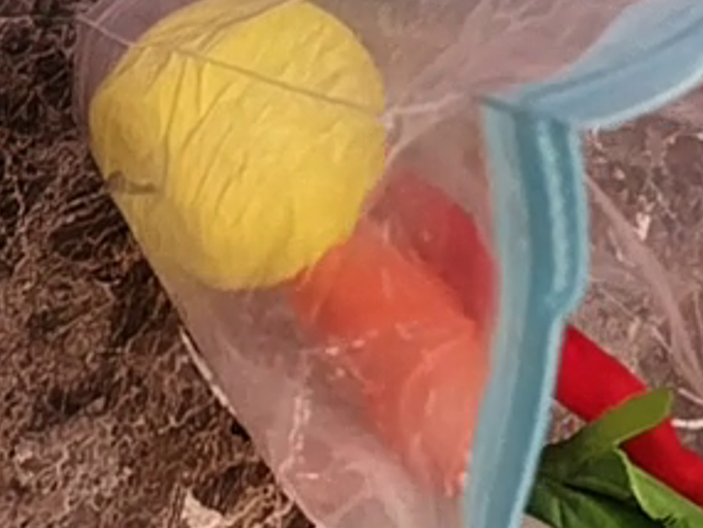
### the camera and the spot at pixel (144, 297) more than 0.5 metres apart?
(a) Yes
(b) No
(b) No

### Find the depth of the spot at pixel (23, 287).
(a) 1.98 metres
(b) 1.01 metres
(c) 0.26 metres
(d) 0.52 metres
(c) 0.26 metres

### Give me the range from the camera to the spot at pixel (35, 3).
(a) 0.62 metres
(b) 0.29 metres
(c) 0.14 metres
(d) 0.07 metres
(b) 0.29 metres

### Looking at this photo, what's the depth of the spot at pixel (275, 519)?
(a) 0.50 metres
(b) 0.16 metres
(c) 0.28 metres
(c) 0.28 metres

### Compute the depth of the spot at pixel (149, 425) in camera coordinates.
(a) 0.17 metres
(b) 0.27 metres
(b) 0.27 metres

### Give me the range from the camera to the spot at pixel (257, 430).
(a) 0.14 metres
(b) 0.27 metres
(b) 0.27 metres

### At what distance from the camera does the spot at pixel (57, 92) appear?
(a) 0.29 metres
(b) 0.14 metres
(a) 0.29 metres

